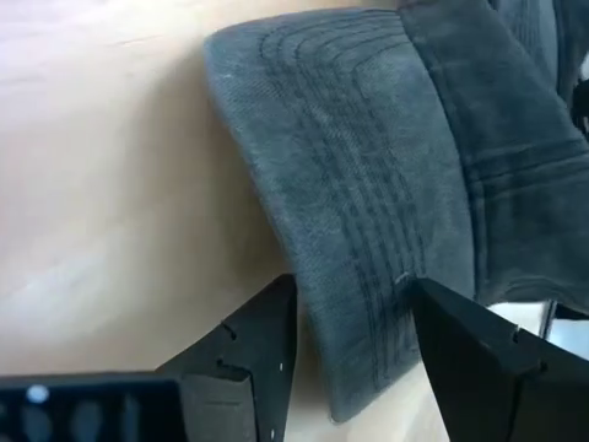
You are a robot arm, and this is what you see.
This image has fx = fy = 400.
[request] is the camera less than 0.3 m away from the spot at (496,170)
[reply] yes
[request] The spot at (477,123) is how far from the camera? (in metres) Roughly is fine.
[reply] 0.13 m
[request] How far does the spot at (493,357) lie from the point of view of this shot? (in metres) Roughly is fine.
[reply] 0.06 m
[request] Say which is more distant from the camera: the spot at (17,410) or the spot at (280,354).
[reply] the spot at (280,354)
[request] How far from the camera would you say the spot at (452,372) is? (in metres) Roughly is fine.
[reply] 0.08 m
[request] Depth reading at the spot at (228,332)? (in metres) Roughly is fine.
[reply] 0.07 m
